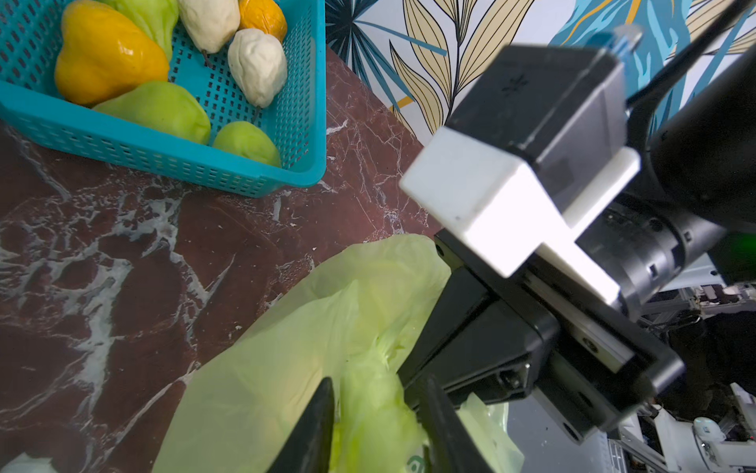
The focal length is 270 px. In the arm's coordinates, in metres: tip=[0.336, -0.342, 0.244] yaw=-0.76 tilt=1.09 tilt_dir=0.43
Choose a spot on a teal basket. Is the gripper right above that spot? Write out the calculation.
Teal basket: at (80, 127)
Where the gripper would land: (241, 388)
Gap right in the picture ≈ -0.148 m
Gap up in the picture ≈ 0.135 m
Picture right, in the arm's axes = (cos(yaw), sin(yaw)) = (cos(-0.76), sin(-0.76)) = (0.725, -0.689)
Picture up, in the arm's axes = (-sin(yaw), cos(yaw)) = (0.689, 0.725)
Move = gap right · picture right + gap up · picture up = -0.148 · (0.725, -0.689) + 0.135 · (0.689, 0.725) = (-0.014, 0.200) m
Target = tip + move = (0.336, -0.342) + (-0.014, 0.200) = (0.322, -0.142) m
Distance to move = √((-0.014)² + 0.200²) = 0.200 m
Lined up (within 0.02 m)? 0.200 ≥ 0.02, so no
